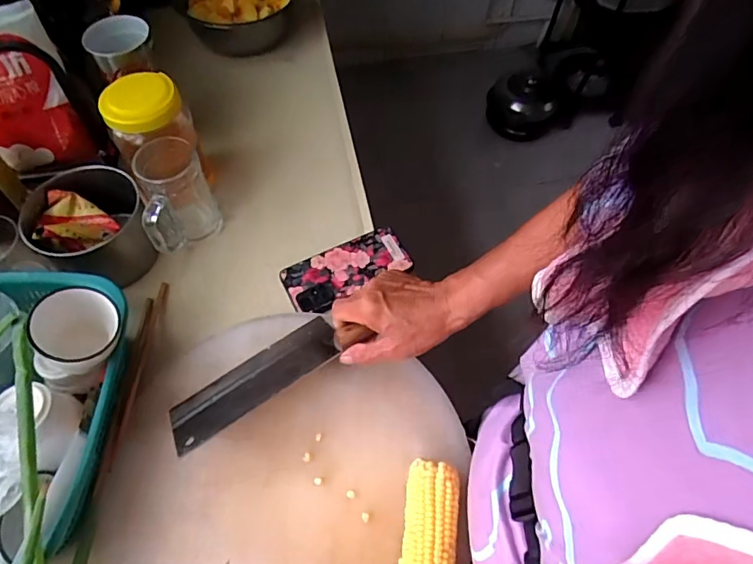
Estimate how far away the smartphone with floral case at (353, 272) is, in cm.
64.8
